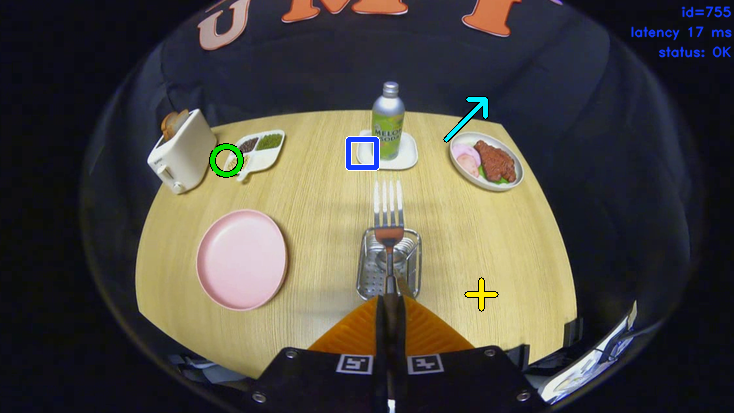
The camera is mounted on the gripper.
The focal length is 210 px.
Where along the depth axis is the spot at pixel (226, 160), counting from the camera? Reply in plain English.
The spot at pixel (226, 160) sits 48.3 centimetres from the camera.

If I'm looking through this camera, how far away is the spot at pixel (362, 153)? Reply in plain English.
From where the picture was taken, the spot at pixel (362, 153) is about 48.3 centimetres away.

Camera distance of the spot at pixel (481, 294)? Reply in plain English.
The spot at pixel (481, 294) appears at a camera distance of 28.5 centimetres.

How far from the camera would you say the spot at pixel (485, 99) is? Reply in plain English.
Judging by eye, the spot at pixel (485, 99) is 55.5 centimetres from the camera.

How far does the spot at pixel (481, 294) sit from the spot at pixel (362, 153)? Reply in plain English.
The spot at pixel (362, 153) and the spot at pixel (481, 294) are 41.7 centimetres apart.

